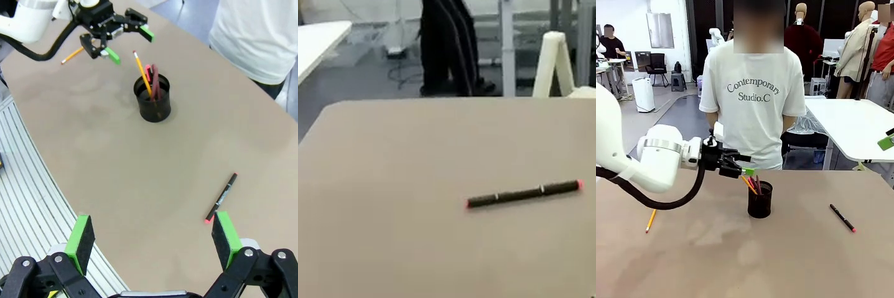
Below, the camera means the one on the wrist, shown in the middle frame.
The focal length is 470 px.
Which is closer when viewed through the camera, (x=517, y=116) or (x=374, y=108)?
(x=517, y=116)

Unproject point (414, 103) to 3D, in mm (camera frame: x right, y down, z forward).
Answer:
(-50, -71, 732)

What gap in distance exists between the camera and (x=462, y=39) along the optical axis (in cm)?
253.1

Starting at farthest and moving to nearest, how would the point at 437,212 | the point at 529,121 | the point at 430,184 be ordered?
the point at 529,121 > the point at 430,184 > the point at 437,212

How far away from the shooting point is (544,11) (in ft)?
12.75

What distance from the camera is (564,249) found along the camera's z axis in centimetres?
43.6

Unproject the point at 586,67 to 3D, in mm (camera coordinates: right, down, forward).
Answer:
(666, -398, 2167)

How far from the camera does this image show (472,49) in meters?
2.60

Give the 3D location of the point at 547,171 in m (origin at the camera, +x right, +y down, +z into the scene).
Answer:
(0.120, 0.025, 0.551)

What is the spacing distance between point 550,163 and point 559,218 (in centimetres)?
10.6

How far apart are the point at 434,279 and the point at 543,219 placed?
0.444 feet

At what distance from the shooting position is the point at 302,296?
403 millimetres

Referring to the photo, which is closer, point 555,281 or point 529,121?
point 555,281

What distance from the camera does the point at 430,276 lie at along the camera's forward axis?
16.43 inches

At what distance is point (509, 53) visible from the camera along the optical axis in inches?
86.78

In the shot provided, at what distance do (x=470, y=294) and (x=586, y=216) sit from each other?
16.1 centimetres

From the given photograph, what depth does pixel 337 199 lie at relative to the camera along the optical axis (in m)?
0.53

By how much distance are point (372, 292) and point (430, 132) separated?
11.39 inches

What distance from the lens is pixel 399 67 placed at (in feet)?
11.02

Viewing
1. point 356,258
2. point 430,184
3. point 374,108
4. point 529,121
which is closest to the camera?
point 356,258

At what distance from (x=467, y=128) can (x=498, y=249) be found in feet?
0.80

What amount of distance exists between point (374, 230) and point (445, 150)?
0.550ft

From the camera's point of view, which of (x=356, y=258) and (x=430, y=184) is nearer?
(x=356, y=258)
